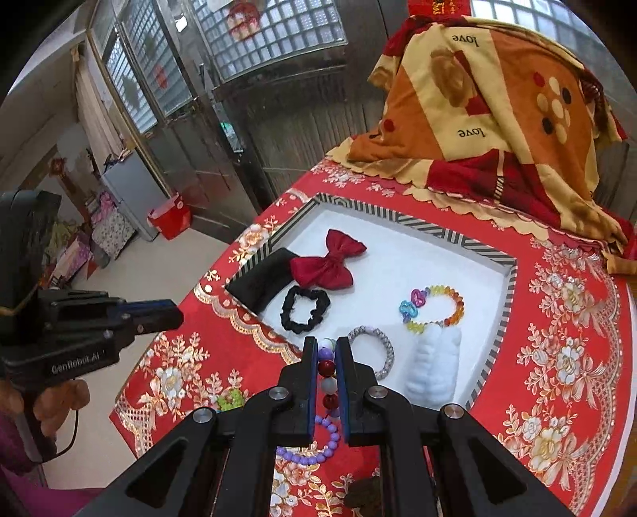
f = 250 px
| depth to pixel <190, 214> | 216.8 centimetres |
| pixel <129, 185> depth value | 181.8 centimetres |
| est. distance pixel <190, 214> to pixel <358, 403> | 258.6 centimetres |
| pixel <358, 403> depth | 7.4 centimetres |
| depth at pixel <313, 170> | 50.8 centimetres |
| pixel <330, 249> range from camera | 34.3 centimetres |
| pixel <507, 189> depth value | 32.2 centimetres |
